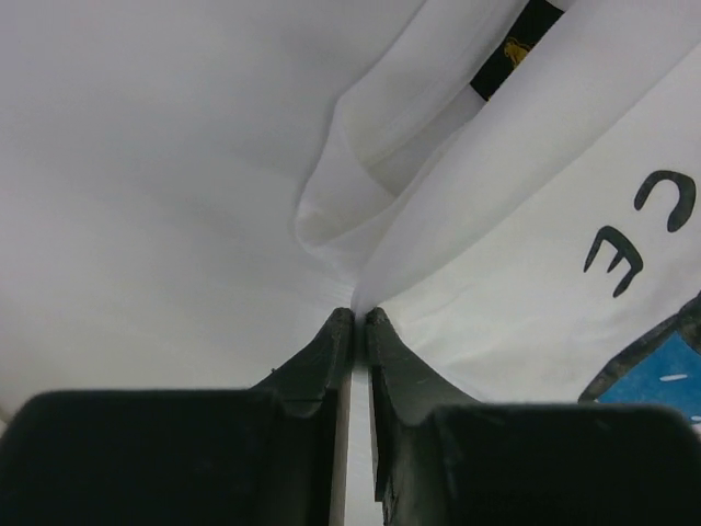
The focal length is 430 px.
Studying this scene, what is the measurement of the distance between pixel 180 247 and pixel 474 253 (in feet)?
0.45

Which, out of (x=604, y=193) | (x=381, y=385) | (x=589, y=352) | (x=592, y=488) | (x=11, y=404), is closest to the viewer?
(x=592, y=488)

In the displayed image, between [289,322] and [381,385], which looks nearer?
[381,385]

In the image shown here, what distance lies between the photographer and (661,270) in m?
0.18

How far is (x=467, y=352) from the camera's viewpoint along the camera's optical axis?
0.19m

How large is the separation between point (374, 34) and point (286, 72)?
0.121 ft

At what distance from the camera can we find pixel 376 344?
0.11m

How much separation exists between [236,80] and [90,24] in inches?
2.39

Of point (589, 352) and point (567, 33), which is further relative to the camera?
point (589, 352)

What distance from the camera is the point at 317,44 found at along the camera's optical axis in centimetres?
16.3

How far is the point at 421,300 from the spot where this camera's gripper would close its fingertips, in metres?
0.04

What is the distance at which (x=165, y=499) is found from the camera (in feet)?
0.10

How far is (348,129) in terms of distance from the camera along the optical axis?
0.571 feet

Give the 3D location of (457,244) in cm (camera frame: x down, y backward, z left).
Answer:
(-0.8, -17.6, -4.1)

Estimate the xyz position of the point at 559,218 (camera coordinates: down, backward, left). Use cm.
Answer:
(-1.9, -17.5, -8.3)

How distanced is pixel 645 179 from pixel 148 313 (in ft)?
0.77

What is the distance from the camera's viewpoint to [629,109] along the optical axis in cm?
15.7

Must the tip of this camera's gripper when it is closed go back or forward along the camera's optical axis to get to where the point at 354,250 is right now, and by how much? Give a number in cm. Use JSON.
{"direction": "forward", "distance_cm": 4.2}

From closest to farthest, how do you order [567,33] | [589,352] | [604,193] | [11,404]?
1. [567,33]
2. [604,193]
3. [589,352]
4. [11,404]

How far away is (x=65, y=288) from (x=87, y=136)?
0.271 ft

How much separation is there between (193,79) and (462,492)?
184 mm

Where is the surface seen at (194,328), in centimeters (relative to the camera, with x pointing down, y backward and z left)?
(3.3, -22.1, 8.4)

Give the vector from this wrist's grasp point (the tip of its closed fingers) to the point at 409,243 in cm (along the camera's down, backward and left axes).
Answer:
(-2.7, -2.6, -2.1)

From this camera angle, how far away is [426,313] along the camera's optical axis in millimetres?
187

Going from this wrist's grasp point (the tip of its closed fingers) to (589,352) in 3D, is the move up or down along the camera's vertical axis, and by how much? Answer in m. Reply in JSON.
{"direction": "down", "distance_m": 0.021}

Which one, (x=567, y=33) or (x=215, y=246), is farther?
(x=215, y=246)

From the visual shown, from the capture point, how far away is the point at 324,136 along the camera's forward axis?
176 mm
